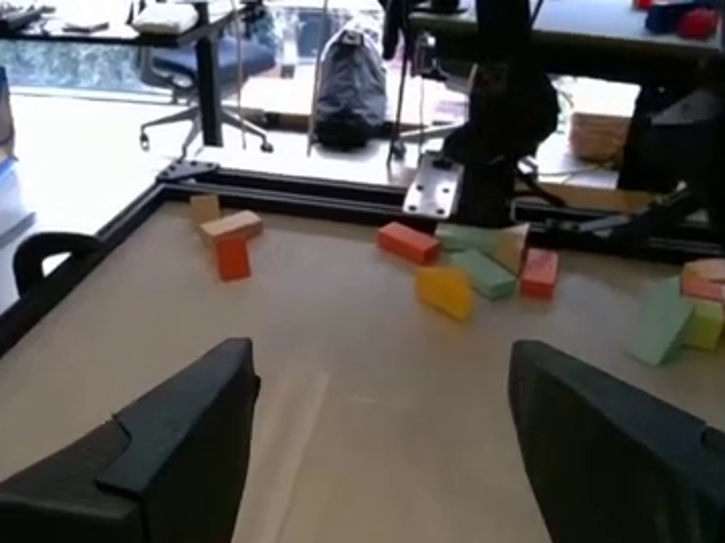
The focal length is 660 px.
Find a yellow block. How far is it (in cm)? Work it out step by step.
Pixel: (445, 291)
Endpoints: (417, 293), (471, 293)
Size in pixels = 471 - 417 = 54 px
Physical size ≈ 5.0 cm
Depth = focal length · physical size / size in pixels = 660 · 5.0 / 54 = 61.1 cm
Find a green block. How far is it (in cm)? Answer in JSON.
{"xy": [489, 277], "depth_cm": 60.0}
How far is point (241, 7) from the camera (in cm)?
238.4
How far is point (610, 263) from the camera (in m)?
0.645
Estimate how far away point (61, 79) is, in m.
3.440
